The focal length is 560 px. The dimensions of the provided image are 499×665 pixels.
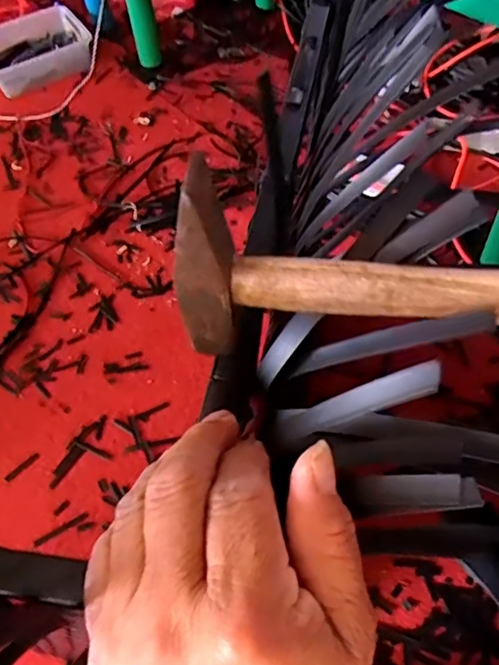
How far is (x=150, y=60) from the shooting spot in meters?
1.550

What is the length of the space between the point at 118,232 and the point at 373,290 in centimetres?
106.4

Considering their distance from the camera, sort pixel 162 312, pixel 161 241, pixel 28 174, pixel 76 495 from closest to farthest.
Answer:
1. pixel 76 495
2. pixel 162 312
3. pixel 161 241
4. pixel 28 174

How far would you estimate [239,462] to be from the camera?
0.178m

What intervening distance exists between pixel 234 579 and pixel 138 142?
136.0cm

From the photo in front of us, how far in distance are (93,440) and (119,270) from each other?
36.3 centimetres

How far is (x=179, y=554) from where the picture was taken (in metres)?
0.153

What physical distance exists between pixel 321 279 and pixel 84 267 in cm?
101.6

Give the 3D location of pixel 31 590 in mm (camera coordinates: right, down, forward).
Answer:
(-75, 89, 196)

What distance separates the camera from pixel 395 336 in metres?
0.196

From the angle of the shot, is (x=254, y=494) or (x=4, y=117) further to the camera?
(x=4, y=117)

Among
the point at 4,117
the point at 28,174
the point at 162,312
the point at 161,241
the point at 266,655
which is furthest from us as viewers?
the point at 4,117

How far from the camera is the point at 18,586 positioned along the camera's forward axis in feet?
0.648

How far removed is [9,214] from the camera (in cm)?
124.6

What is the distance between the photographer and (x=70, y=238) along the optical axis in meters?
1.184

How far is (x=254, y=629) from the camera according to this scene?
0.137 m

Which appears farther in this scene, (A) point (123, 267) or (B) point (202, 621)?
(A) point (123, 267)

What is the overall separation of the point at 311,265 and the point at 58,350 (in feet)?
2.990

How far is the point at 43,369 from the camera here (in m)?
1.003

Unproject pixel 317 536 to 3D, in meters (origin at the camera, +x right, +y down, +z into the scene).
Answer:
(0.020, 0.059, 0.160)

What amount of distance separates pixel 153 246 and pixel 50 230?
0.219 meters

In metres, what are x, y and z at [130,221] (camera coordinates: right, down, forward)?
(-0.244, -0.229, 1.201)

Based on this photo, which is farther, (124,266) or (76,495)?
(124,266)
